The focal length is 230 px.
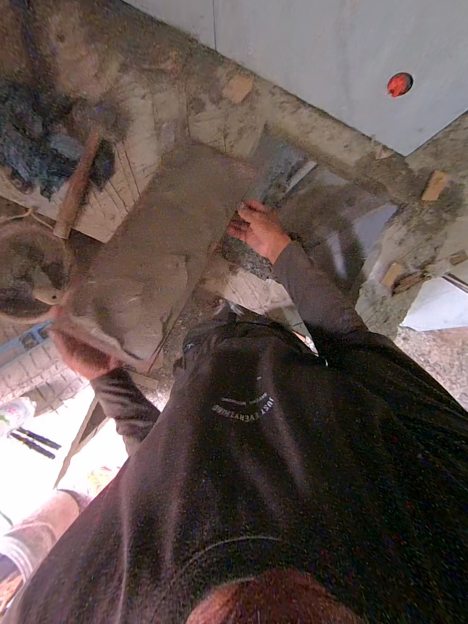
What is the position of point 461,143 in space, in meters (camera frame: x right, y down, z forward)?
(0.480, -0.355, 0.488)

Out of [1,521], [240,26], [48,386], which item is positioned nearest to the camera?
[240,26]

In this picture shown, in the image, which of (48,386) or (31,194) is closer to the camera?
(31,194)

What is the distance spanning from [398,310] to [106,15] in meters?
0.969

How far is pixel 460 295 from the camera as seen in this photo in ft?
3.609

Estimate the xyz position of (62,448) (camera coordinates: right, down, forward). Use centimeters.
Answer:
(-58.5, 46.8, 79.2)

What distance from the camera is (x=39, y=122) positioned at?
48.3 cm

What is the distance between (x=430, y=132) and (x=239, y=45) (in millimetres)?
438

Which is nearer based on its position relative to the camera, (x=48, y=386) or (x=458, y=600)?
(x=458, y=600)

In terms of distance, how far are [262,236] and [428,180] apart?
1.492 feet

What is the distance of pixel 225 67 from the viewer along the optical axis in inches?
20.78

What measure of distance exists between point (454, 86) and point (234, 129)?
414 mm

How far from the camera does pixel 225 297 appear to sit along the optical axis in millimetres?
564

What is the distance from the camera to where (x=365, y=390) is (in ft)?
1.052

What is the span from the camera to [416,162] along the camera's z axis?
549 millimetres

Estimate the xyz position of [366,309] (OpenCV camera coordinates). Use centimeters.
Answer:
(33.5, -0.6, 58.7)

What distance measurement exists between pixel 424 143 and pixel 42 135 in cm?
82.0

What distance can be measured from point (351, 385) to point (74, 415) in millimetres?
880

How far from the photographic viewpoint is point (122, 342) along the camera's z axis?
41.6 cm

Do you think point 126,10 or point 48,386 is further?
point 48,386

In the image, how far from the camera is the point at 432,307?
1.301m

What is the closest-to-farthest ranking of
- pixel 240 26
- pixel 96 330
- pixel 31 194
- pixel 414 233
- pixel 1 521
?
pixel 96 330, pixel 240 26, pixel 31 194, pixel 414 233, pixel 1 521

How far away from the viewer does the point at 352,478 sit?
286 mm
